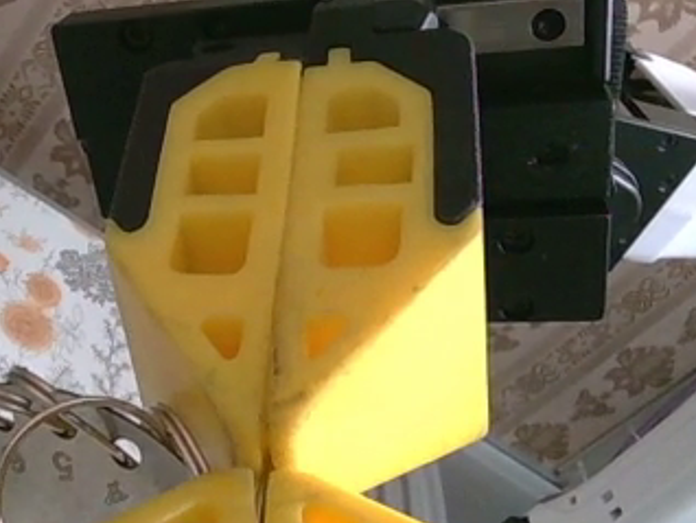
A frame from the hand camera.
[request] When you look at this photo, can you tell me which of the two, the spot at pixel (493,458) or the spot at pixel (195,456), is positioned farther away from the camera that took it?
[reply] the spot at pixel (493,458)
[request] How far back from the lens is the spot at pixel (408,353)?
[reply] about 104 millimeters
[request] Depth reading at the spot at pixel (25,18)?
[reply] about 656 millimeters
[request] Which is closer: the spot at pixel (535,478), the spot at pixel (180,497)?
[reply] the spot at pixel (180,497)
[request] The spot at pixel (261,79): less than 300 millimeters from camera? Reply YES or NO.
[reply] YES
